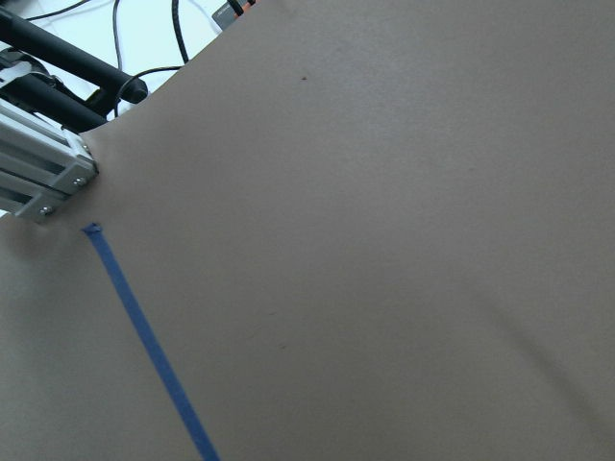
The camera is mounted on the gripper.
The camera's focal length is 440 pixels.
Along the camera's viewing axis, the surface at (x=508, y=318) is 24 cm out.
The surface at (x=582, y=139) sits 24 cm from the camera.
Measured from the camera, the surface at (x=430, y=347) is 24 cm away.
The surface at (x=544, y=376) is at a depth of 23 cm.
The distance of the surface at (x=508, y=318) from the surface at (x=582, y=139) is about 11 cm.
